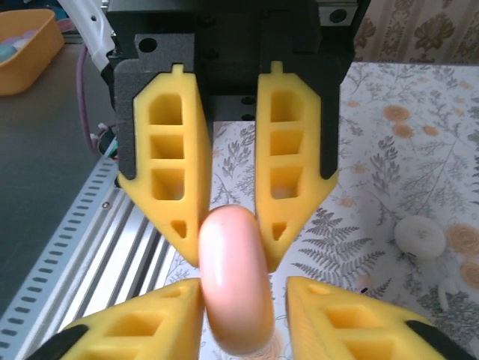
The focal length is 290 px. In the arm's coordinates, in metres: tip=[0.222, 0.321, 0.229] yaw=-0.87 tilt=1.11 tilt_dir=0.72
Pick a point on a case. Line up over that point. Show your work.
Case: at (233, 307)
Where the gripper would land: (245, 291)
Offset right in the image ≈ -0.003 m
Offset up in the image ≈ -0.008 m
Image right, in the arm's axes = (cos(yaw), sin(yaw)) = (cos(-0.87), sin(-0.87)) = (0.645, -0.764)
Image up, in the arm's axes = (-sin(yaw), cos(yaw)) = (0.764, 0.645)
Move = offset right · image right + offset up · image up = -0.003 · (0.645, -0.764) + (-0.008) · (0.764, 0.645) = (-0.008, -0.003) m
New position = tip + move = (0.222, 0.321) + (-0.008, -0.003) = (0.214, 0.318) m
Distance to move = √((-0.008)² + (-0.003)²) = 0.009 m
Lined up before the move (within 0.02 m)? 0.009 < 0.02, so yes
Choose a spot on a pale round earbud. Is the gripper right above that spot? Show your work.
Pale round earbud: at (419, 235)
Where the gripper would land: (245, 291)
Offset right in the image ≈ 0.179 m
Offset up in the image ≈ 0.112 m
Image right, in the arm's axes = (cos(yaw), sin(yaw)) = (cos(-0.87), sin(-0.87)) = (0.645, -0.764)
Image up, in the arm's axes = (-sin(yaw), cos(yaw)) = (0.764, 0.645)
Move = offset right · image right + offset up · image up = 0.179 · (0.645, -0.764) + 0.112 · (0.764, 0.645) = (0.201, -0.065) m
New position = tip + move = (0.222, 0.321) + (0.201, -0.065) = (0.423, 0.256) m
Distance to move = √(0.201² + (-0.065)²) = 0.211 m
Lined up (within 0.02 m)? 0.211 ≥ 0.02, so no
